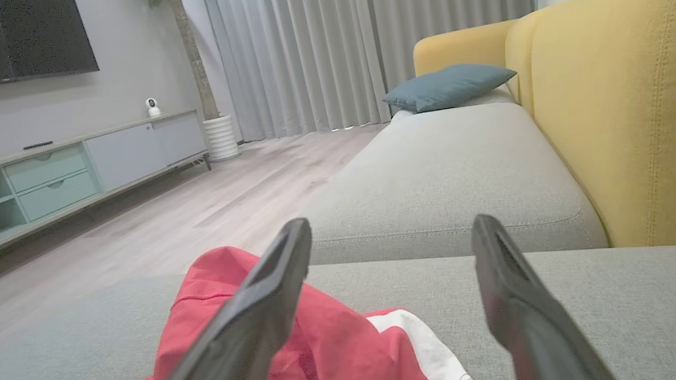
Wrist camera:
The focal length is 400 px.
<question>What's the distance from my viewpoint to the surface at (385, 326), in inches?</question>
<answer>Roughly 12.5 inches.</answer>
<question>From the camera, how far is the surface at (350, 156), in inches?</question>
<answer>Roughly 109.5 inches.</answer>
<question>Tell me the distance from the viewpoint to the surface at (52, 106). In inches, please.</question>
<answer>Roughly 101.7 inches.</answer>
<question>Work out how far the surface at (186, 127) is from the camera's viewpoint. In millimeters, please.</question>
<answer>Roughly 3144 millimeters.</answer>
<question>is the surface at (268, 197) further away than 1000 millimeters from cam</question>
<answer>Yes.</answer>
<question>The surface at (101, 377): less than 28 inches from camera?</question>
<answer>Yes.</answer>
